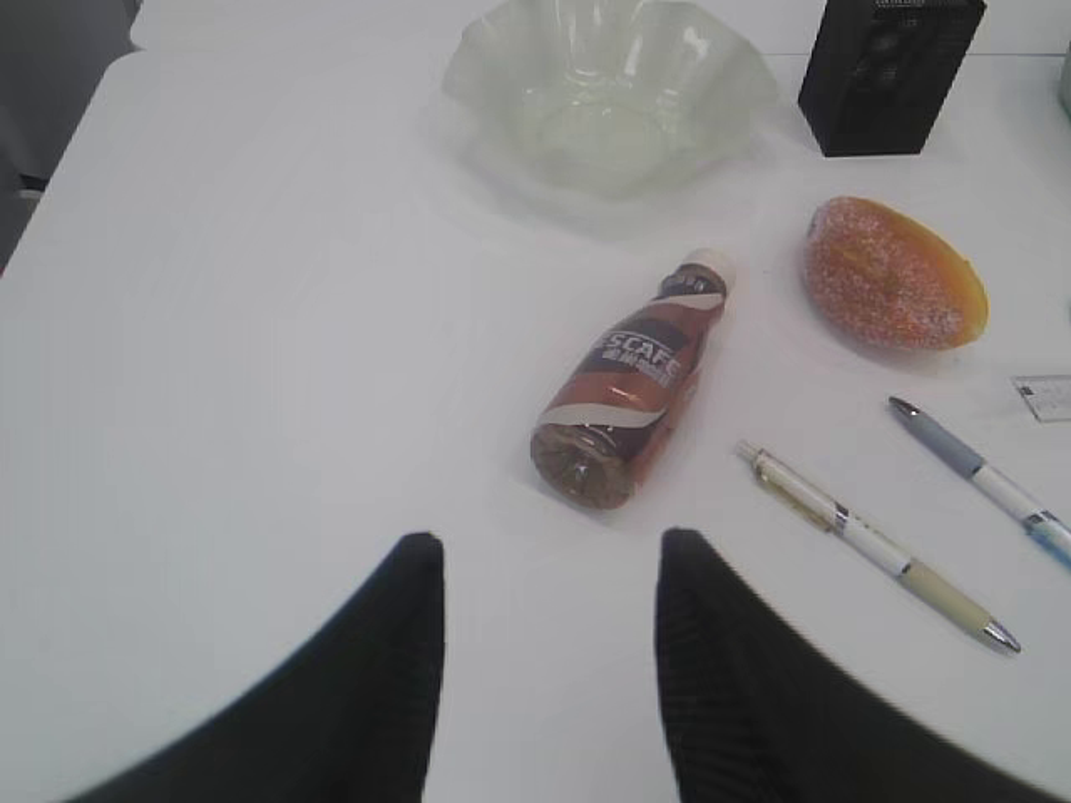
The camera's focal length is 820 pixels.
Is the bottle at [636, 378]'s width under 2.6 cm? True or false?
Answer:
false
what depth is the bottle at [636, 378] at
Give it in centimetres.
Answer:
I'd estimate 38.7 cm.
